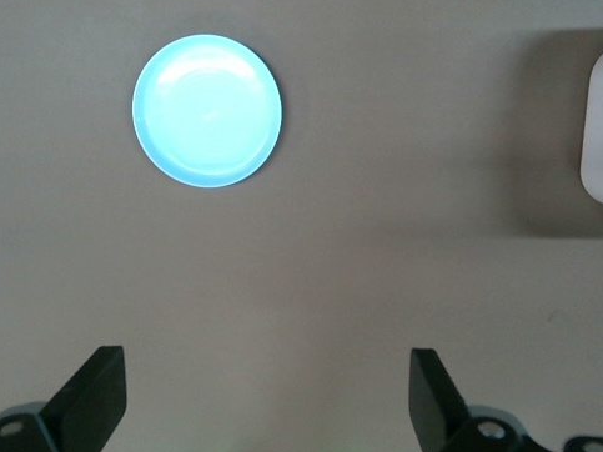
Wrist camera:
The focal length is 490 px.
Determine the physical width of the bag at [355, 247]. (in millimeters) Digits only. Not visible.
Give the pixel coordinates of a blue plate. [206, 111]
